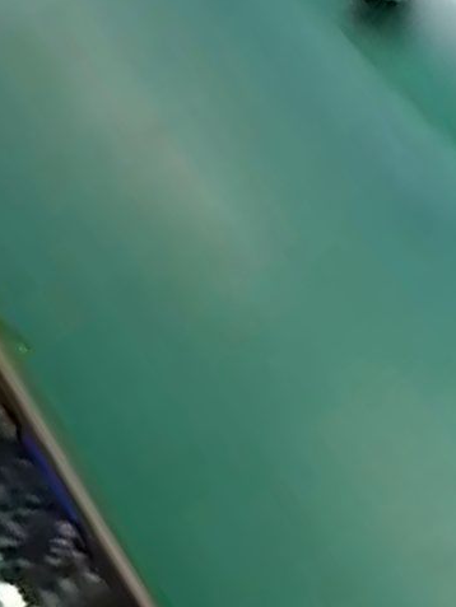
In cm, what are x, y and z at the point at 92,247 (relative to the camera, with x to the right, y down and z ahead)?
(-11.6, -4.8, 84.6)

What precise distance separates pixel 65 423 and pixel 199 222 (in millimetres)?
227

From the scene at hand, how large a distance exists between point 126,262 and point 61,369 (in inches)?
4.46

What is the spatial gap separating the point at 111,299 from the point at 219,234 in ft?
0.367

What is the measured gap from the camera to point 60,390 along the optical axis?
2.924ft

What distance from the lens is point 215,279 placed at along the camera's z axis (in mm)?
875

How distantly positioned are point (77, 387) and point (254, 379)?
6.46 inches

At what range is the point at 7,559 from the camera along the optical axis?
0.560 m

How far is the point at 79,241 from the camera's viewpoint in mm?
840

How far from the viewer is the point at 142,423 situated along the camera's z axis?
2.989ft

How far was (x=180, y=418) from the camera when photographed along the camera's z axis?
92.0 centimetres

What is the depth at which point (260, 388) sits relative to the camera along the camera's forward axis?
0.926 meters

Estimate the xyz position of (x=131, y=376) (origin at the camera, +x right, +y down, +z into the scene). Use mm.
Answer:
(-87, 66, 895)

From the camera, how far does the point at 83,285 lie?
858 mm

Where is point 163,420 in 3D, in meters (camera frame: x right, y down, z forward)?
(-0.060, 0.109, 0.915)

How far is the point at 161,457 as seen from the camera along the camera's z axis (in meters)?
0.922
